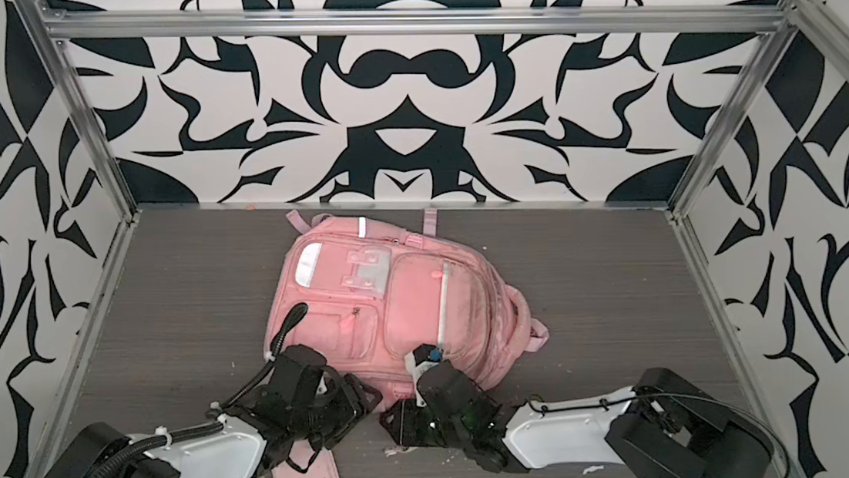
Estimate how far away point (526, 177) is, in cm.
124.0
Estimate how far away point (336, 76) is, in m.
1.062
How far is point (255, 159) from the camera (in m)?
1.193
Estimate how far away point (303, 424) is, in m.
0.755
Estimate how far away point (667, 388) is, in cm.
52.8
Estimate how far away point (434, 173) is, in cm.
123.5
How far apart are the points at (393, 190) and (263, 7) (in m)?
0.458
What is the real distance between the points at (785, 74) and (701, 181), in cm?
25.0
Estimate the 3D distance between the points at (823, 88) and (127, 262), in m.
1.259
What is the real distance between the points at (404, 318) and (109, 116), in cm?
69.4
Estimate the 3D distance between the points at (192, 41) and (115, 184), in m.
0.369
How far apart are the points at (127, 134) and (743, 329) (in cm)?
123.4
